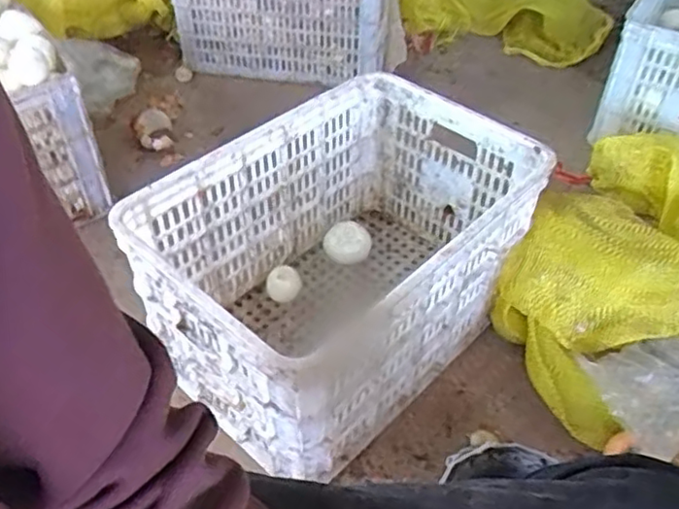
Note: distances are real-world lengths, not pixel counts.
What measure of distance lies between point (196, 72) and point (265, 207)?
709 millimetres

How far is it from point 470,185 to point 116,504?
0.791 metres

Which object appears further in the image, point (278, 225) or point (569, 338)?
point (278, 225)

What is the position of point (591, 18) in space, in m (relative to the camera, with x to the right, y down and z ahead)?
(0.564, -0.528, 1.434)

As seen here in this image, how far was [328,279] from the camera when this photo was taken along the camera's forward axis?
1059mm

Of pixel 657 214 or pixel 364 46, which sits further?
pixel 364 46

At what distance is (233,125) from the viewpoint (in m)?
1.464

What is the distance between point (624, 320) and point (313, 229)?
20.10 inches

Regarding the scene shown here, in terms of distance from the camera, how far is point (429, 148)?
3.326 feet

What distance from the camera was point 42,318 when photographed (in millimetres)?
230

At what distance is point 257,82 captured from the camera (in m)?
1.485

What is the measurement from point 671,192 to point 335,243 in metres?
0.544

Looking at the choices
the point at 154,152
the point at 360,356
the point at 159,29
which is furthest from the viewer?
the point at 159,29

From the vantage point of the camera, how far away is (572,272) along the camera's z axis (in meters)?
0.868

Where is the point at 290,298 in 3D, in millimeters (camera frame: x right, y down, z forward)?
(-77, 70, 1015)

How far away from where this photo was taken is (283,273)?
1016 millimetres

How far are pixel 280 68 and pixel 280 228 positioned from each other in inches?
23.55

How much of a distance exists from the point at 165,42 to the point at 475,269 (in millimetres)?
1145

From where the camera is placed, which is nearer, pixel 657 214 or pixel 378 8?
pixel 657 214

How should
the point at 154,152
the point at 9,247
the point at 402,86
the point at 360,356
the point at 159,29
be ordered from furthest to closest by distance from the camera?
1. the point at 159,29
2. the point at 154,152
3. the point at 402,86
4. the point at 360,356
5. the point at 9,247

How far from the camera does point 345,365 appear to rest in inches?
27.17

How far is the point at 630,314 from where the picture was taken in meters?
0.850

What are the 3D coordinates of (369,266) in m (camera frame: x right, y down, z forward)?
(0.051, 0.021, 1.089)
